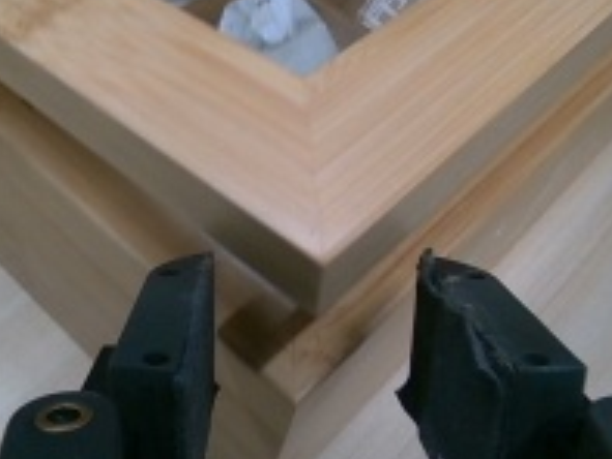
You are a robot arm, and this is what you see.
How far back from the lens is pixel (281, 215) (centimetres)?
about 9.8 centimetres
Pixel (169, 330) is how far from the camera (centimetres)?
about 7.9 centimetres
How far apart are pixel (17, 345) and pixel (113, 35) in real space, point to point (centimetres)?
about 11.1 centimetres
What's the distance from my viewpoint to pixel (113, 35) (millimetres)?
about 101 millimetres
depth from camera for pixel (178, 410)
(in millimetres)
about 72 millimetres
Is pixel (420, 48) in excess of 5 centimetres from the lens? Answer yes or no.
yes
